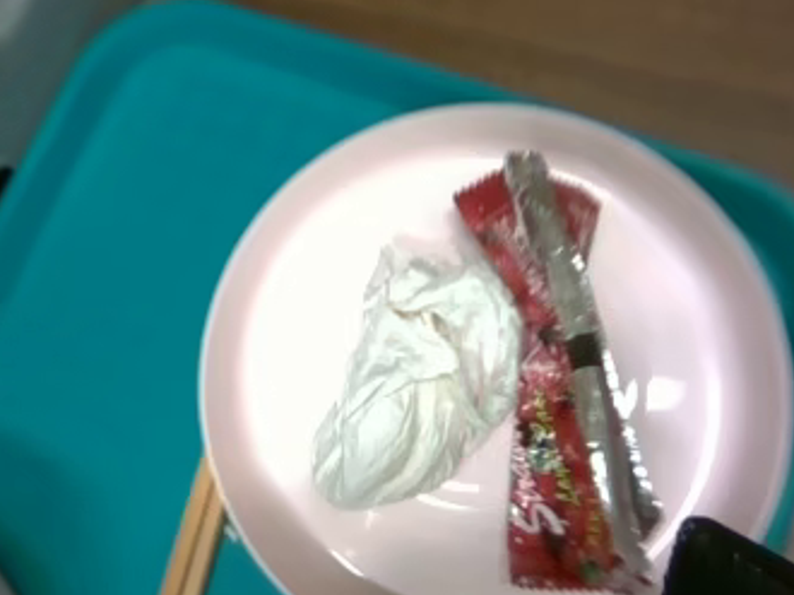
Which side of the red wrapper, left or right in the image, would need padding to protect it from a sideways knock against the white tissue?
left

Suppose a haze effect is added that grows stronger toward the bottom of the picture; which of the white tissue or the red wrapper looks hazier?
the red wrapper

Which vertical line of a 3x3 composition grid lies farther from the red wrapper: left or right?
left

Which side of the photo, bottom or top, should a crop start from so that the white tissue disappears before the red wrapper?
top

